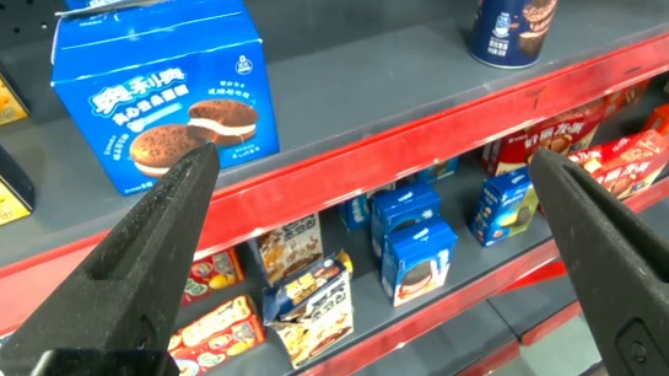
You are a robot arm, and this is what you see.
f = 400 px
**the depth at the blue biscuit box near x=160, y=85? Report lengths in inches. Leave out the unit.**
8.7

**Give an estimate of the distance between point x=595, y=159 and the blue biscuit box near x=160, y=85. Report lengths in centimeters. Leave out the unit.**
72.9

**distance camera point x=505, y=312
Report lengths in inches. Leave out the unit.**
39.9

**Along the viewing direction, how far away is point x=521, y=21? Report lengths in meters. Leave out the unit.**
0.323

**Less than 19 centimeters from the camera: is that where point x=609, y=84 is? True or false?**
False.

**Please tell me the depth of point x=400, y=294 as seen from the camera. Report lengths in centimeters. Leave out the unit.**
61.3

